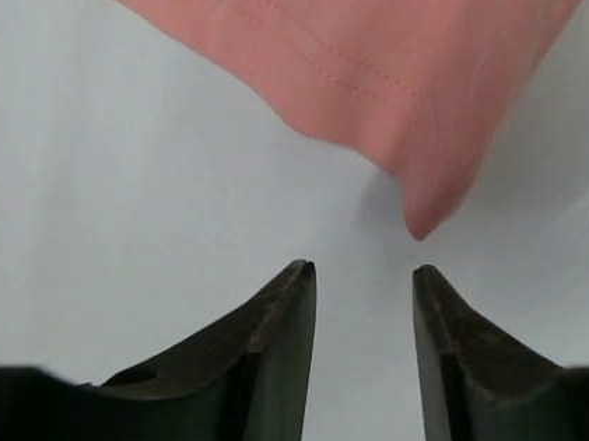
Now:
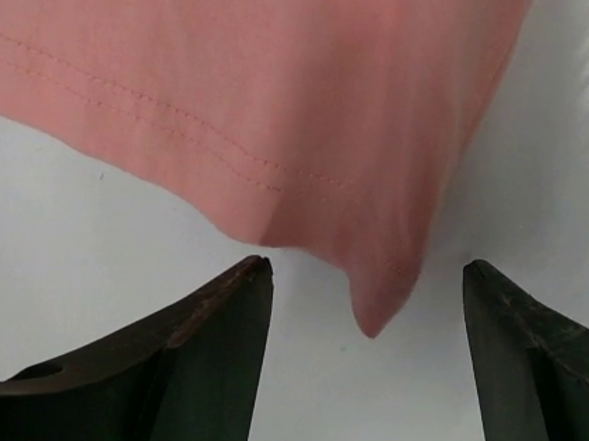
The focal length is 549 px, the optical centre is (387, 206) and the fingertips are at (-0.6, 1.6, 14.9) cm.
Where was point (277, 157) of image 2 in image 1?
[351, 51]
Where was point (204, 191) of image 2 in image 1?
[275, 80]
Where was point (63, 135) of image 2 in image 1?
[146, 11]
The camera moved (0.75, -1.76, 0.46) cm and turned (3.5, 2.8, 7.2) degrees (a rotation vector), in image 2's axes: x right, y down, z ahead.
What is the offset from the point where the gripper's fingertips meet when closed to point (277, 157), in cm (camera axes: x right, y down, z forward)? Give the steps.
Match in image 1: (351, 51)
Lens distortion: small
Corrected for the turn = (351, 51) rotated by (-3.5, -2.8, -7.2) degrees = (308, 93)
Shift in y = 93 − 157 = -64 px
Pixels from centre = 93 − 206 = -113 px
Depth = (focal length × move down − pixels from centre × move ahead) ÷ shift = (549 × (-1.76) − (-113) × 0.46) ÷ (-64) = (-966.24 − (-51.98)) ÷ (-64) = -914.26 ÷ (-64) = 14.3 cm
Right of the camera = (x − centre x) × depth ÷ focal length = (277 − 387) × 14.3 ÷ 549 = -2.9 cm
Down from the camera = (y − centre y) × depth ÷ focal length = (157 − 206) × 14.3 ÷ 549 = -1.3 cm
From the fingertips = (right, down, depth) − fingertips = (-2.9, -1.3, 14.3) − (-0.6, 1.6, 14.9) = (-2.3, -2.9, -0.6) cm
Between the fingers? no
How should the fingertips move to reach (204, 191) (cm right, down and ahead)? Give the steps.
Match in image 1: (275, 80)
Lens distortion: small
Corrected for the turn = (275, 80) rotated by (-3.5, -2.8, -7.2) degrees = (235, 130)
Shift in y = 130 − 191 = -61 px
Pixels from centre = 130 − 206 = -76 px
Depth = (focal length × move down − pixels from centre × move ahead) ÷ shift = (549 × (-1.76) − (-76) × 0.46) ÷ (-61) = (-966.24 − (-34.96)) ÷ (-61) = -931.28 ÷ (-61) = 15.3 cm
Right of the camera = (x − centre x) × depth ÷ focal length = (204 − 387) × 15.3 ÷ 549 = -5.1 cm
Down from the camera = (y − centre y) × depth ÷ focal length = (191 − 206) × 15.3 ÷ 549 = -0.4 cm
From the fingertips = (right, down, depth) − fingertips = (-5.1, -0.4, 15.3) − (-0.6, 1.6, 14.9) = (-4.5, -2.0, 0.4) cm
Between the fingers? no
